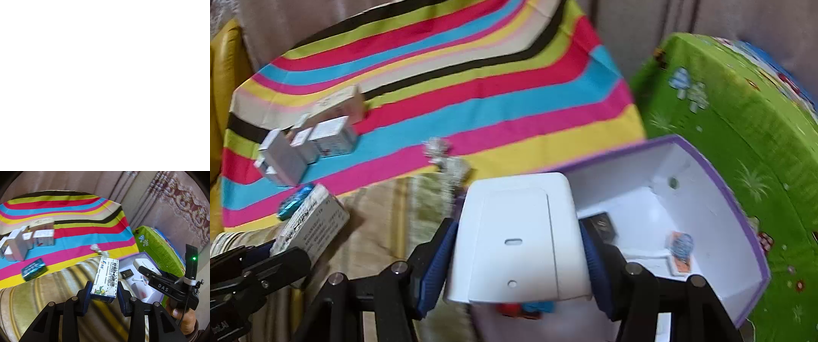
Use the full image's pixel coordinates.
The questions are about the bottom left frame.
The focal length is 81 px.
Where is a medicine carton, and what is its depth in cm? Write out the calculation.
Pixel: (107, 277)
Opposite edges: (95, 277), (117, 282)
Size in pixels = √((117 - 95)² + (282 - 277)²) = 23 px
Physical size ≈ 3.0 cm
Depth = focal length · physical size / size in pixels = 81 · 3.0 / 23 = 10.6 cm
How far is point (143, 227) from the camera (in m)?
0.525
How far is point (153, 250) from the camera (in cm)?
52.3
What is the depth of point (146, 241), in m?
0.545
